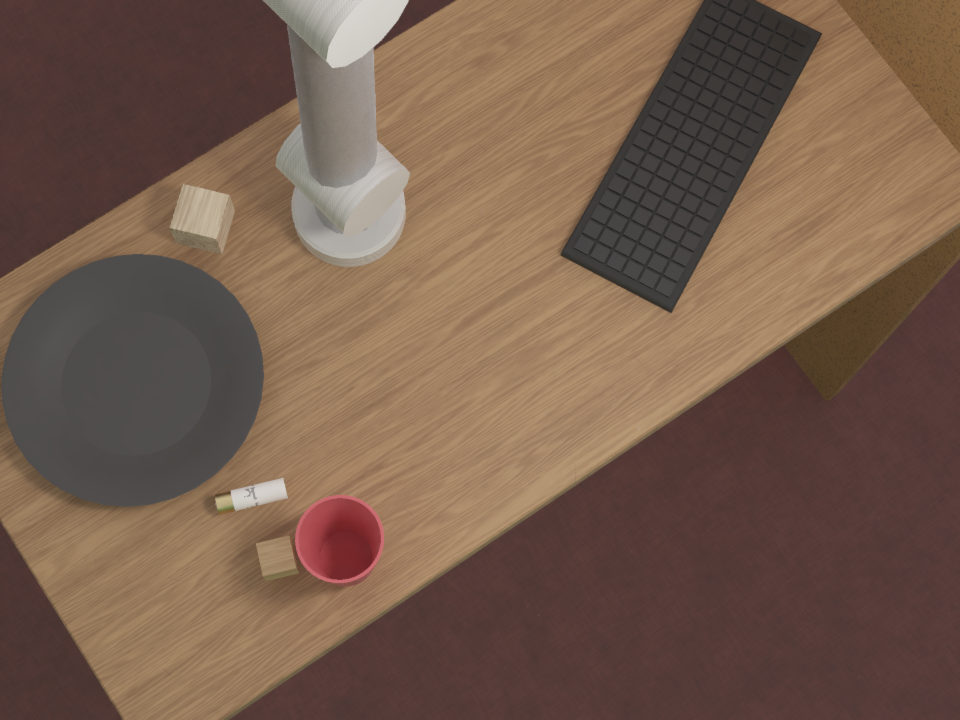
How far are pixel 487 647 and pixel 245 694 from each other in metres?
0.907

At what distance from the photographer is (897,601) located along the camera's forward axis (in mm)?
2559

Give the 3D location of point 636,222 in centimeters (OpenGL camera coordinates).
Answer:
(16.3, 14.3, -178.1)

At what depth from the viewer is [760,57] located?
1835 mm

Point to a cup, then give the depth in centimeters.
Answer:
(340, 540), 169.7 centimeters

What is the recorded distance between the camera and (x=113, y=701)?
1.655m

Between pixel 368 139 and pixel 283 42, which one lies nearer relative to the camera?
pixel 368 139

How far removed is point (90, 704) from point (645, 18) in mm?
1315

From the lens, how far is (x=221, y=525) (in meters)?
1.703

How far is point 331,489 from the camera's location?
5.626ft

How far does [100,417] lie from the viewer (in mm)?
1726

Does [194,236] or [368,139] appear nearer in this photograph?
[368,139]

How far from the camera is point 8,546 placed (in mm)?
2554

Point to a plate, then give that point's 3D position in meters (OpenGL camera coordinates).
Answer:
(132,380), at (-0.353, -0.021, -1.737)

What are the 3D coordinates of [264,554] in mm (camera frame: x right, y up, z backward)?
(-210, -189, -1663)

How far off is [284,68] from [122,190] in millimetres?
328

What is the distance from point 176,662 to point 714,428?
1176 millimetres

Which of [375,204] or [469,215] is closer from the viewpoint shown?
[375,204]

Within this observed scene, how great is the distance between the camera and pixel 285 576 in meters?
1.690
